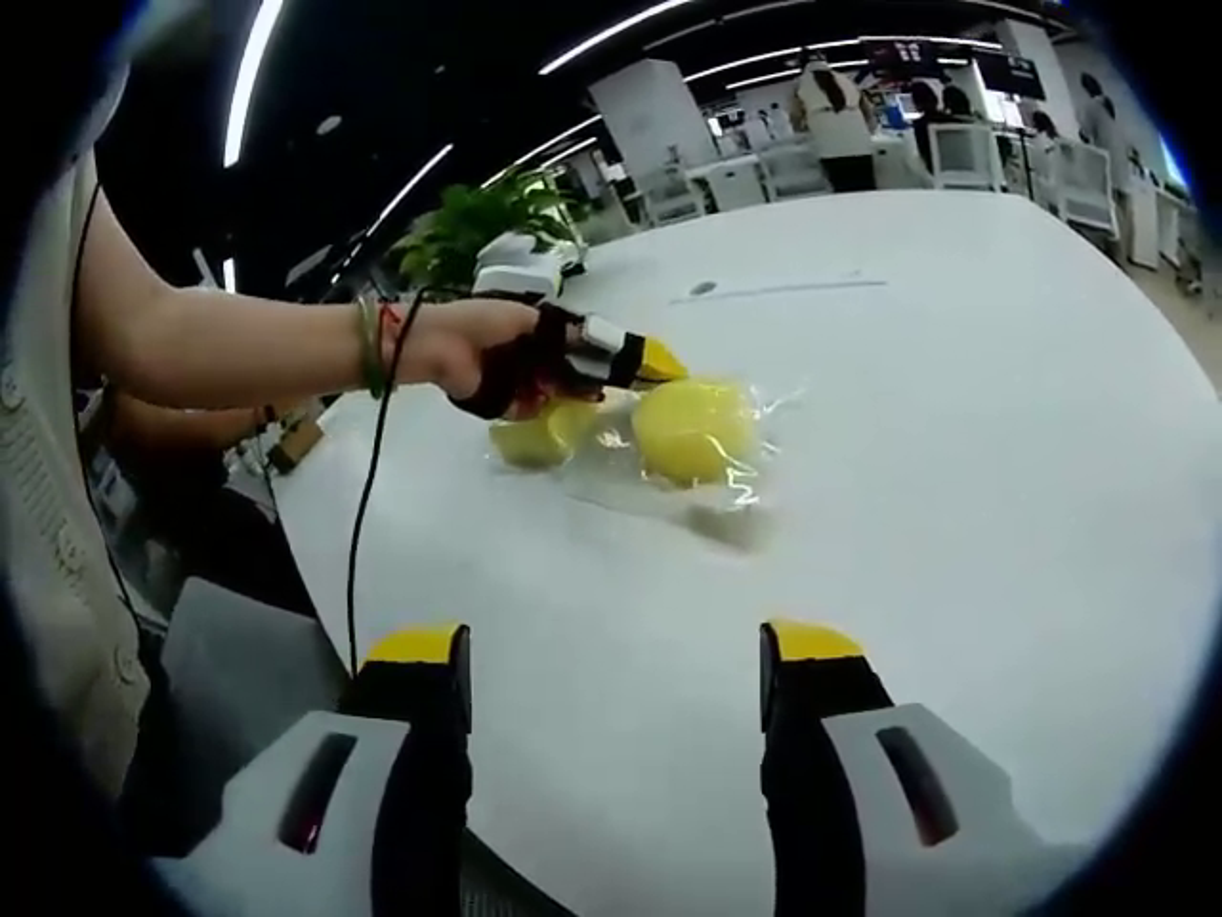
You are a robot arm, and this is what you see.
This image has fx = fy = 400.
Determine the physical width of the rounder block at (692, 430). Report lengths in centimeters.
8.2 cm.
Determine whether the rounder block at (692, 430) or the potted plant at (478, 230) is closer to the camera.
The rounder block.
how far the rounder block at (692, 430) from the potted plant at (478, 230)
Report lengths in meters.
0.669 m.
